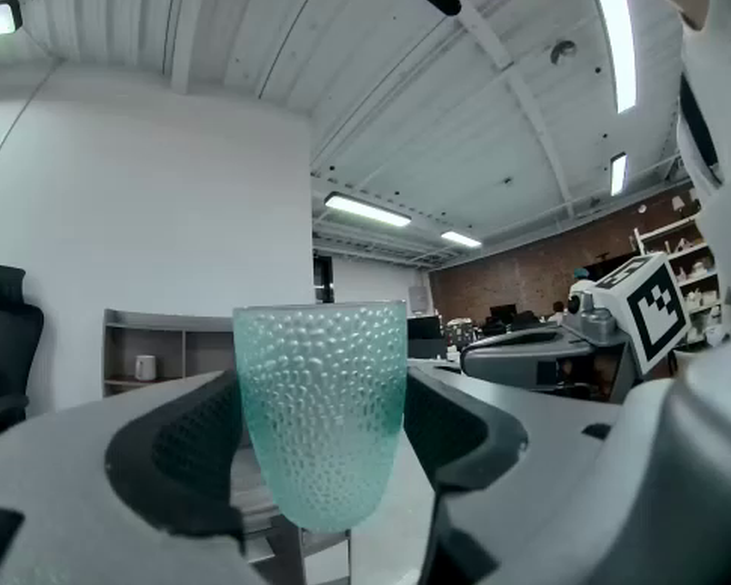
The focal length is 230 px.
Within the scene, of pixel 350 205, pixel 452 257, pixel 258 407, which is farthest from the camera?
pixel 452 257

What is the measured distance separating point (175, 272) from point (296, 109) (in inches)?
60.43

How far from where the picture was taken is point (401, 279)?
5.557 meters

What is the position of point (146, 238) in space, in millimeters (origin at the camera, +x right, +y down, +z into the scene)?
(-962, -213, 709)

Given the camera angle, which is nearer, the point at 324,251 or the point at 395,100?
the point at 395,100

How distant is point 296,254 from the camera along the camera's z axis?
1.210 meters

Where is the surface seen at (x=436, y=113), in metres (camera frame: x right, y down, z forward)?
(0.683, -1.515, 1.627)

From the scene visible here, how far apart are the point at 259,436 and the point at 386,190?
9.979 feet

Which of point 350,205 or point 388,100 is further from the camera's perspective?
point 350,205

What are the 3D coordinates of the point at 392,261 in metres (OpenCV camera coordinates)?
(0.617, -0.685, 5.122)

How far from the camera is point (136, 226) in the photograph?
0.676m

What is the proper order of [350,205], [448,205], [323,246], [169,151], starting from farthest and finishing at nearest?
[323,246] → [448,205] → [350,205] → [169,151]

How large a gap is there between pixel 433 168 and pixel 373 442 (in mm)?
2858

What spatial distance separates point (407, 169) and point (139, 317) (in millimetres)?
2704

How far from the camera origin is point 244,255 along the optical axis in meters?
1.017

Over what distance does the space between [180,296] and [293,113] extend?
60.85 inches

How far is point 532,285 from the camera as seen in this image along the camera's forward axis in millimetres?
4393

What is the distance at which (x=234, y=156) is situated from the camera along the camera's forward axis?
1026 millimetres

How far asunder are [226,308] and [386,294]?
14.301 feet

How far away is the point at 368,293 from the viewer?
4.813 meters

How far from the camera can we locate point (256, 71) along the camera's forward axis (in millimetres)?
998

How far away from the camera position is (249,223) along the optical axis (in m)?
1.052

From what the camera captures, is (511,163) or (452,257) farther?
(452,257)
